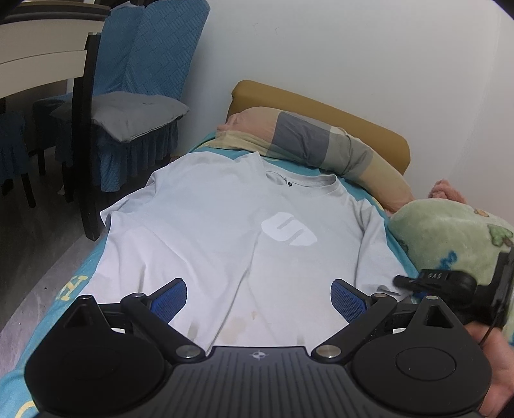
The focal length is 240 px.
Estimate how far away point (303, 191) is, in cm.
52.1
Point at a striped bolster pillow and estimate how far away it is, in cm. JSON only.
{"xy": [321, 145], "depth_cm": 65.2}
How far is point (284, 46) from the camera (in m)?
0.845
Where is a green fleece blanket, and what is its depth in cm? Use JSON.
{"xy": [450, 238], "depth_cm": 36.0}
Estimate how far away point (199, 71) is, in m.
0.950
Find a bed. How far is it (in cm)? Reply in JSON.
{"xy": [80, 273], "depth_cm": 23.3}
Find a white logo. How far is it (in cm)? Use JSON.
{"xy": [289, 229], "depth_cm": 38.3}
